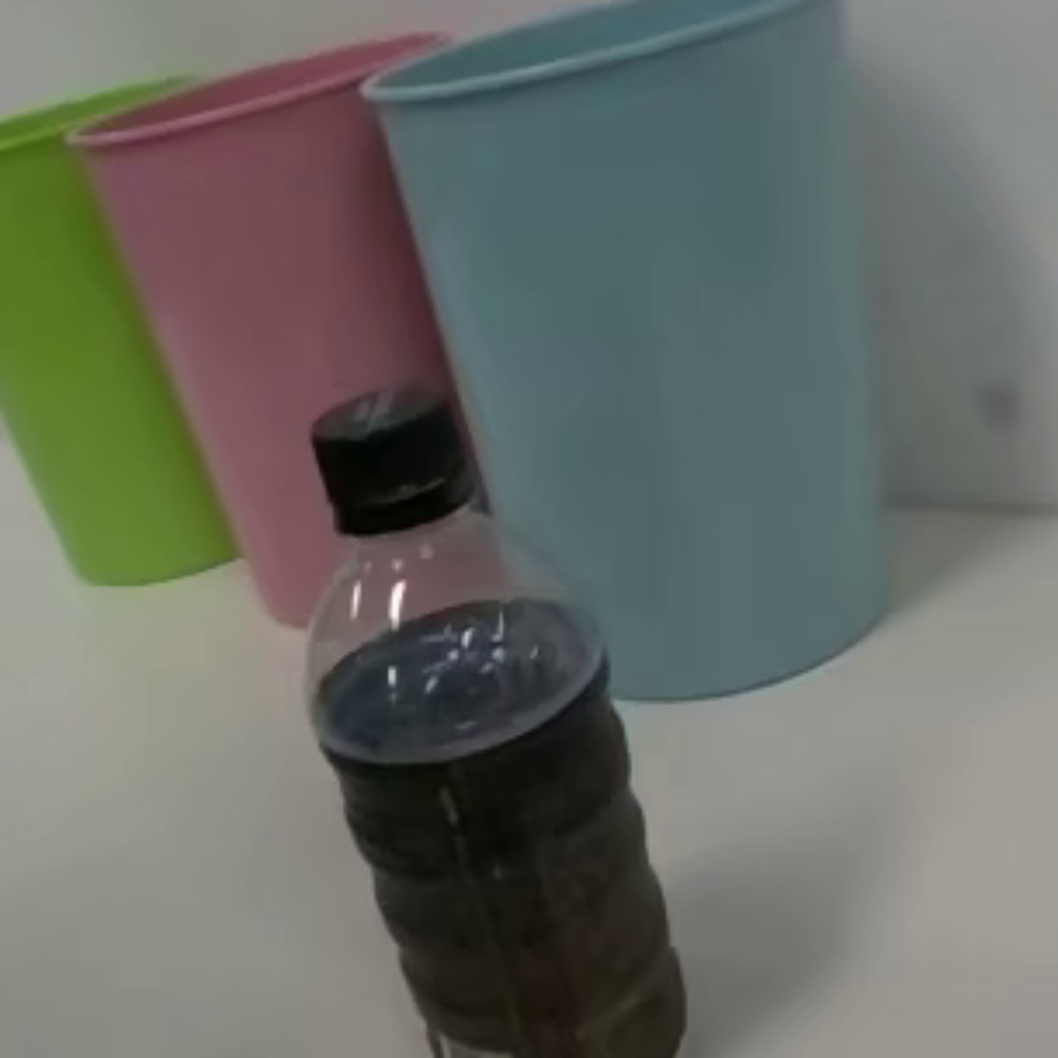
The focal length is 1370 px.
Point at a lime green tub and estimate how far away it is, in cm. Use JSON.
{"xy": [67, 327], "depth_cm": 65.6}
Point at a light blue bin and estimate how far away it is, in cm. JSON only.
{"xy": [657, 306], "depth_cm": 43.3}
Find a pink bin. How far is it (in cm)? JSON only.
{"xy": [286, 306], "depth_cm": 55.0}
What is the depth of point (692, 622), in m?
0.495
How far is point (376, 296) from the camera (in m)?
0.555
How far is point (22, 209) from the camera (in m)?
0.626
